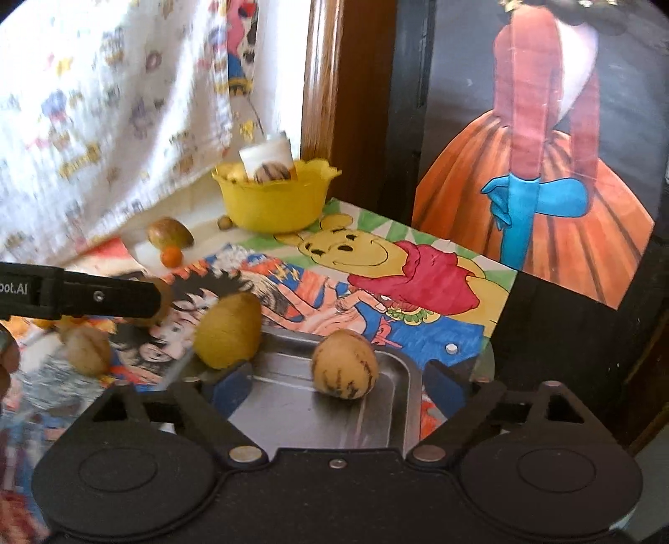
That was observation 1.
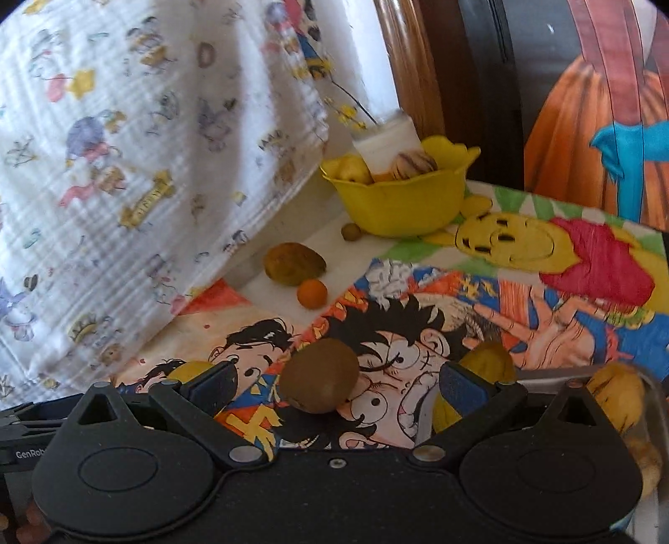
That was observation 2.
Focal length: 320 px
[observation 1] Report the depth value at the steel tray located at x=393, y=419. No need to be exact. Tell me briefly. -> Roughly 0.22 m from the viewpoint.
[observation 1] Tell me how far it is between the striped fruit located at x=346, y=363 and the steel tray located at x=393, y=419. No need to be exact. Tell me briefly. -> Looks like 0.06 m.
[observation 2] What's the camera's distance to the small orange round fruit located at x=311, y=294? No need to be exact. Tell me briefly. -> It's 0.33 m away.
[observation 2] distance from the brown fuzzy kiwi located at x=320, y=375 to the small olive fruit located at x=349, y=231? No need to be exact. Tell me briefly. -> approx 0.26 m
